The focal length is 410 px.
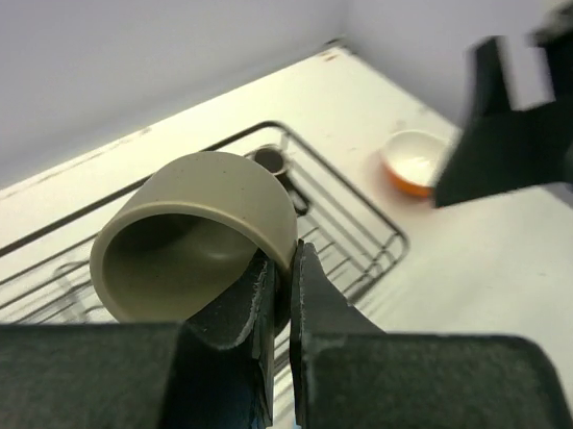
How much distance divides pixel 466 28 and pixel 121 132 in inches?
23.69

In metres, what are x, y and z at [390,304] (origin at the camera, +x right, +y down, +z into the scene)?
(0.131, 0.114, 0.508)

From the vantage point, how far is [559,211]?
0.617 meters

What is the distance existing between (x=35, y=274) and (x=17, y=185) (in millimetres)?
155

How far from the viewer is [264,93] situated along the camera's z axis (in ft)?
2.417

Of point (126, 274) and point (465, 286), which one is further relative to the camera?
point (465, 286)

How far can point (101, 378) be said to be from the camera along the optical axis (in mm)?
35

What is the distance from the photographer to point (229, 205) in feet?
0.391

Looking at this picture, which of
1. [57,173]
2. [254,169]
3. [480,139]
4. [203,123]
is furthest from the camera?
[203,123]

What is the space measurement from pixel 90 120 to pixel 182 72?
0.166m

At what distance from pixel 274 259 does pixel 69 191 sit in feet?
1.799

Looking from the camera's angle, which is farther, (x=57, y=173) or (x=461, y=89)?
(x=461, y=89)

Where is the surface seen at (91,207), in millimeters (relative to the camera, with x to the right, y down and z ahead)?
(-210, -7, 447)

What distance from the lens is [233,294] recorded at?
0.326 ft

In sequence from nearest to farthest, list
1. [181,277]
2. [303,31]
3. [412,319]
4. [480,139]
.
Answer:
[181,277] → [480,139] → [412,319] → [303,31]

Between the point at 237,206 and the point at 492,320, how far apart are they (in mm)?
491

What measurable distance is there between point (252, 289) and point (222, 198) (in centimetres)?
3.1

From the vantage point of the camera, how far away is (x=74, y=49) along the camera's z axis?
54.7 cm

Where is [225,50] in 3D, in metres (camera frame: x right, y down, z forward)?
(-0.106, -0.286, 0.707)

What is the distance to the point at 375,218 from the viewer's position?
584 millimetres

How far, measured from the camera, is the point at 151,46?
2.015 feet

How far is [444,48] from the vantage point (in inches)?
28.20

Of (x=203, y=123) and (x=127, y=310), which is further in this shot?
(x=203, y=123)
